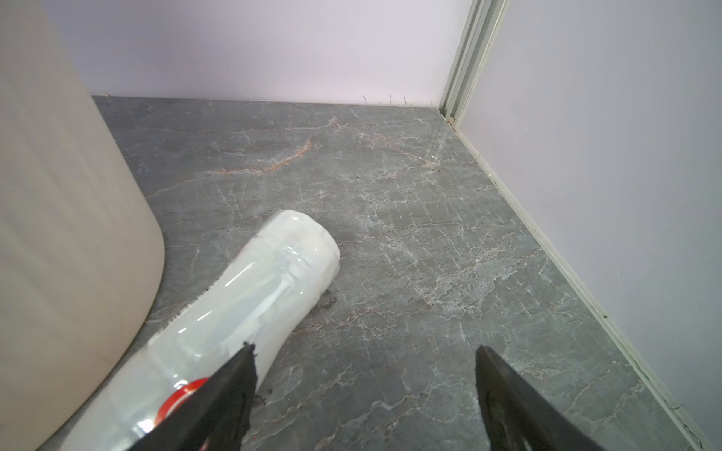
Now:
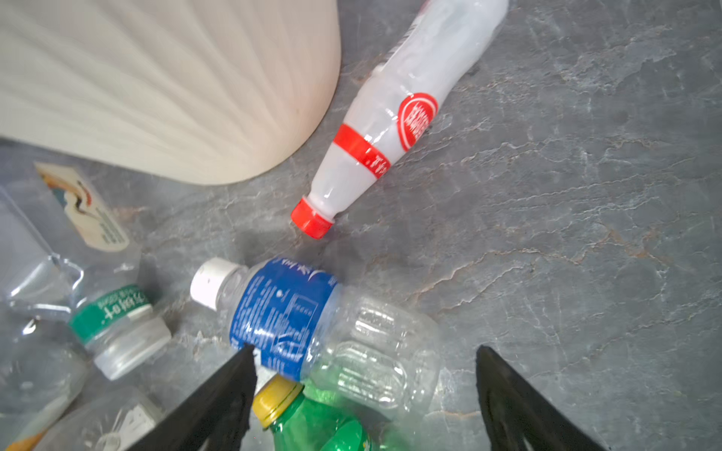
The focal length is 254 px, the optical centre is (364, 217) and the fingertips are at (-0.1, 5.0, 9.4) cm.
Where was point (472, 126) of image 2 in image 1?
[330, 381]
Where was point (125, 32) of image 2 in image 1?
out of view
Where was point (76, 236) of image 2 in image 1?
out of view
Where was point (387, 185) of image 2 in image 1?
out of view
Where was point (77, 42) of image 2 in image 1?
out of view
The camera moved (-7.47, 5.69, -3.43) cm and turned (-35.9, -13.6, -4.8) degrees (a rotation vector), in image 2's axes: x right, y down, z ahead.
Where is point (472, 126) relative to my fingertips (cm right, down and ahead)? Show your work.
In image 1: (330, 381)
Lens distortion: small
With the camera's turn undone = (330, 381) rotated by (35.9, 13.6, 4.8) degrees = (388, 202)
Parallax in x = 388 - 472 = -84 px
Pixels from centre = 388 - 364 = 24 px
Depth = (focal length * move right - pixels from centre * move ahead) / parallax = (254 * (-7.47) - 24 * (-3.43)) / (-84) = (-1897.38 - (-82.32)) / (-84) = -1815.06 / (-84) = 21.6 cm
Right of the camera ≈ 9.2 cm
Down from the camera ≈ -7.3 cm
From the fingertips = (right, down, depth) - fingertips = (9.2, -7.3, 21.6) - (-0.1, 5.0, 9.4) = (9.3, -12.3, 12.2) cm
If I closed now, would that point be between the fingertips? no
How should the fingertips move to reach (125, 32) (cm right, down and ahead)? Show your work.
In image 1: out of view, so can't triangulate
Estimated depth ≈ 7.8 cm
Right of the camera ≈ -7.5 cm
Down from the camera ≈ -5.4 cm
From the fingertips = (right, down, depth) - fingertips = (-7.5, -5.4, 7.8) - (-0.1, 5.0, 9.4) = (-7.4, -10.4, -1.6) cm
If I closed now, would that point be between the fingertips? no
